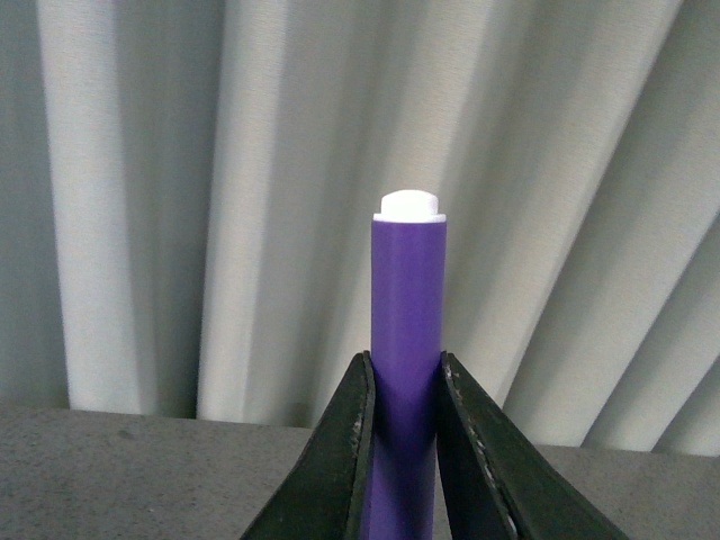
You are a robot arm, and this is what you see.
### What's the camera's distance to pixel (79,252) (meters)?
Around 0.351m.

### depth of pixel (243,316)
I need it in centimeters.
39.0cm.

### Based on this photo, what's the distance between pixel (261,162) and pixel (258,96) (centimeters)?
approx 4.6cm

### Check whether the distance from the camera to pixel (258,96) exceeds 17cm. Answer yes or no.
yes

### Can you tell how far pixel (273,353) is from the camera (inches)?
Approximately 16.7in.

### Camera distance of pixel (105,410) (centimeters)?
That's 42.7cm.

